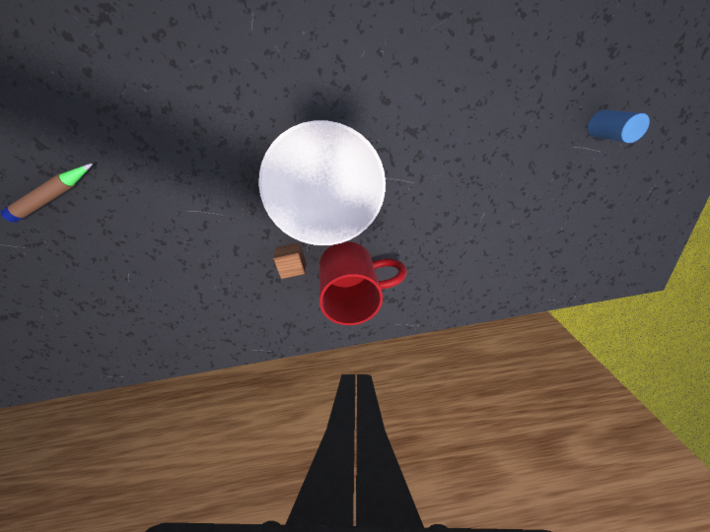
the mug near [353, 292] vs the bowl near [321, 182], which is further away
mug
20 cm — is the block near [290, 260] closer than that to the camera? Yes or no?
no
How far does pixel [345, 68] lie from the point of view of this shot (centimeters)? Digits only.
29.9
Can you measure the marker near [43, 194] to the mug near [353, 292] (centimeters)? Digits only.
35.0
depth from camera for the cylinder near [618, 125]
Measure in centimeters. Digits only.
31.5
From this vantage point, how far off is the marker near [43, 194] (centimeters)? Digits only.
31.3
